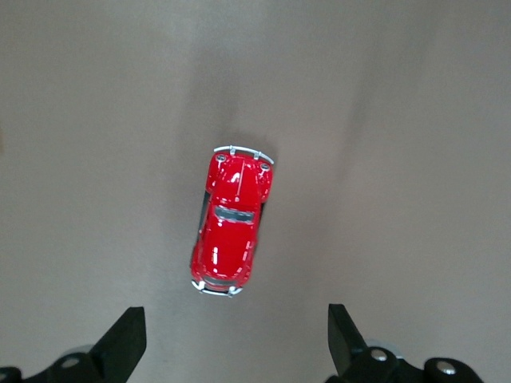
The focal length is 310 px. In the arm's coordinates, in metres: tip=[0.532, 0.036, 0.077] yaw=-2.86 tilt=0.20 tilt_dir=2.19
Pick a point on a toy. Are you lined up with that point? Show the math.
Toy: at (231, 231)
Spot straight below the gripper: (237, 261)
Error right in the picture ≈ -0.003 m
Error up in the picture ≈ 0.023 m
Picture right, in the arm's axes = (cos(yaw), sin(yaw)) = (cos(-2.86), sin(-2.86)) = (-0.961, -0.278)
Picture up, in the arm's axes = (-sin(yaw), cos(yaw)) = (0.278, -0.961)
Move = error right * picture right + error up * picture up = -0.003 * (-0.961, -0.278) + 0.023 * (0.278, -0.961) = (0.009, -0.021) m
New position = tip + move = (0.532, 0.036) + (0.009, -0.021) = (0.541, 0.015) m
Distance to move = sqrt(0.009^2 + (-0.021)^2) = 0.023 m
Lined up (within 0.02 m)? 0.023 >= 0.02, so no
